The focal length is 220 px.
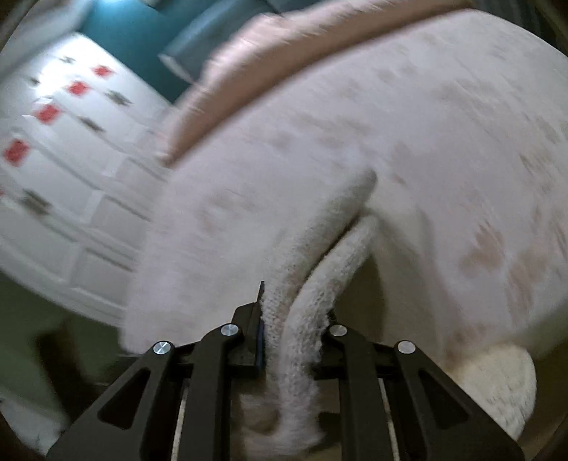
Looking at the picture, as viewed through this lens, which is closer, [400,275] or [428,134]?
[400,275]

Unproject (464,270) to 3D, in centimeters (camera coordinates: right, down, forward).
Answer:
(17.4, 3.9, 16.3)

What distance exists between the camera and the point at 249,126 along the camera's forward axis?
657 mm

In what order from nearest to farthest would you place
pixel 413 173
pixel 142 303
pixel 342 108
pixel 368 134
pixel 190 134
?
pixel 413 173, pixel 368 134, pixel 342 108, pixel 142 303, pixel 190 134

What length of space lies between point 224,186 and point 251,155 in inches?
4.17

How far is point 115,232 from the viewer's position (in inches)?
48.25

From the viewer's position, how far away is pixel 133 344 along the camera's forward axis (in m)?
0.508

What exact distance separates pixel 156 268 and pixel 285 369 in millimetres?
663

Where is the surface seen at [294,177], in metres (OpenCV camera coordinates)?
(0.019, -0.095, 0.393)

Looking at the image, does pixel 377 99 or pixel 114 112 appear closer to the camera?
pixel 377 99

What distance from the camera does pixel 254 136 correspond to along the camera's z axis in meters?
0.587

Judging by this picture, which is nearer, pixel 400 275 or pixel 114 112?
pixel 400 275

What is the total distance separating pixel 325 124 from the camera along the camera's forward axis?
41.3 cm

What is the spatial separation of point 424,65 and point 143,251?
1.067 m

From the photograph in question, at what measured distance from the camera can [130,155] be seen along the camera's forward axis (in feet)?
4.593

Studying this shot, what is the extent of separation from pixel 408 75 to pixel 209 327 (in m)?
0.624

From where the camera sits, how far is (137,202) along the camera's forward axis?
1407 millimetres

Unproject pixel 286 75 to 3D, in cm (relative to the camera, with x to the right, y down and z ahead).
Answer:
(1.0, -58.4, 70.1)

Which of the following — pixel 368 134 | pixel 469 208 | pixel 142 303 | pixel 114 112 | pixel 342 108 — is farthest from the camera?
pixel 114 112

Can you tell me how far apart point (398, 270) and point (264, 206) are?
10.32 inches

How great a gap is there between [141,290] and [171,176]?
61.9cm

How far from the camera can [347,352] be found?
0.213 ft

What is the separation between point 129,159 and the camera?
1.386 m
